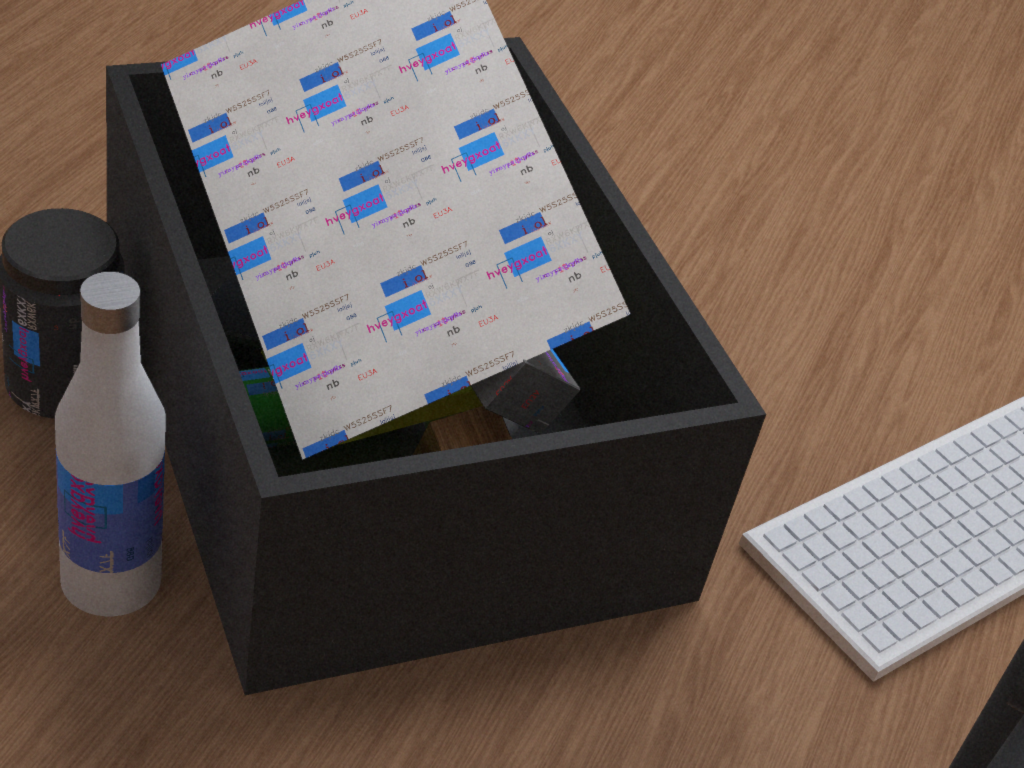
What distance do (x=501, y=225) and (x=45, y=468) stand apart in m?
0.34

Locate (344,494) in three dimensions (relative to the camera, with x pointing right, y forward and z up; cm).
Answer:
(-8.9, 90.0, -5.8)

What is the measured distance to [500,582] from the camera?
1007 millimetres

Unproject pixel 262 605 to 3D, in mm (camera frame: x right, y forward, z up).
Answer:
(-138, 940, -122)

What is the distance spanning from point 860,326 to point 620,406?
0.28 meters

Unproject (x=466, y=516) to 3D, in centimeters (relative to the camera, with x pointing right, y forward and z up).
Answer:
(-2.5, 95.1, -7.4)

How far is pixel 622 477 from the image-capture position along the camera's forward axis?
0.98 meters

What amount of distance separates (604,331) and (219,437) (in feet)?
1.00

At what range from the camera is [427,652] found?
103.0 cm

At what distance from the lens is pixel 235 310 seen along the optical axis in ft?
3.84

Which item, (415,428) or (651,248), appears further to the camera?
(415,428)

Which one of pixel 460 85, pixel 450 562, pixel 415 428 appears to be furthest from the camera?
pixel 415 428

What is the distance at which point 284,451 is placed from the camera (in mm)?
1136

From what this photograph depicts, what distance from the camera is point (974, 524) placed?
1169 millimetres

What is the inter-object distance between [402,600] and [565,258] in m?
0.22

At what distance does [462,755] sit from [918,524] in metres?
0.37

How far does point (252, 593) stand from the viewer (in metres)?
0.93

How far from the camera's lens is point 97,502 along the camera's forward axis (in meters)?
0.95

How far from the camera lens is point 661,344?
1.07m

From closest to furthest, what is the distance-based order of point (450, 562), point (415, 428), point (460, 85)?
point (450, 562) < point (460, 85) < point (415, 428)

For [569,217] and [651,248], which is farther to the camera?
[651,248]

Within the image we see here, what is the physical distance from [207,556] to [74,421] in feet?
0.51
